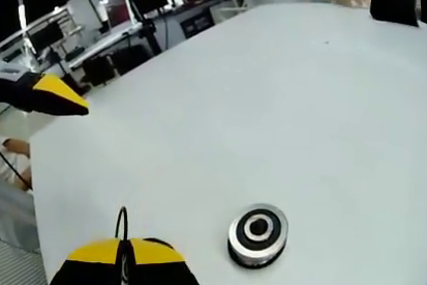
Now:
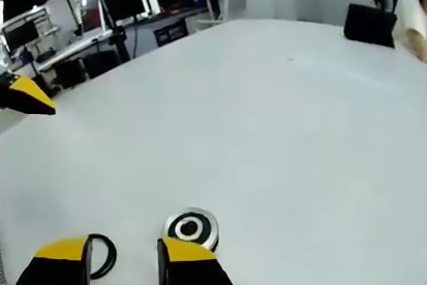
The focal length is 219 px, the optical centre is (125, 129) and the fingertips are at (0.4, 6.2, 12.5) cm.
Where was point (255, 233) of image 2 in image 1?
[323, 229]
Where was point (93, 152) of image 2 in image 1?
[135, 150]
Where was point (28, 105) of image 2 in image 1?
[57, 106]
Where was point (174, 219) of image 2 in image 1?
[241, 216]
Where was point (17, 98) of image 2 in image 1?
[43, 100]
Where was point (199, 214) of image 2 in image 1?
[268, 210]
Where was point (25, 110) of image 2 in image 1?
[54, 112]
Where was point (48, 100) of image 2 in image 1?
[79, 98]
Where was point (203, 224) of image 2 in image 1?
[273, 222]
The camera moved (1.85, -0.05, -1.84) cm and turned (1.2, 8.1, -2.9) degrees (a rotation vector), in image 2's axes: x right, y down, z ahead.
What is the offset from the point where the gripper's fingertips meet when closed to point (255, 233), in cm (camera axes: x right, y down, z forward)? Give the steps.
Same point in image 1: (323, 229)
Lens distortion: too large to triangulate
Estimated depth ≈ 13.2 cm
Right of the camera ≈ 10.0 cm
Down from the camera ≈ 7.9 cm
From the fingertips = (right, down, depth) − fingertips = (10.0, 7.9, 13.2) − (0.4, 6.2, 12.5) = (9.6, 1.7, 0.7) cm
Would closing now pinch that exact spot? no
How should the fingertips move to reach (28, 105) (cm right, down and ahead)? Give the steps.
Same point in image 1: (57, 106)
Lens distortion: small
Without the rotation = (57, 106) rotated by (-1.2, -8.1, 2.9) degrees = (23, 105)
Parallax in x = 23 − 28 = -5 px, too small to triangulate
Estimated depth ≈ 17.2 cm
Right of the camera ≈ -8.2 cm
Down from the camera ≈ -2.1 cm
From the fingertips = (right, down, depth) − fingertips = (-8.2, -2.1, 17.2) − (0.4, 6.2, 12.5) = (-8.6, -8.3, 4.7) cm
Would closing now pinch that exact spot? no
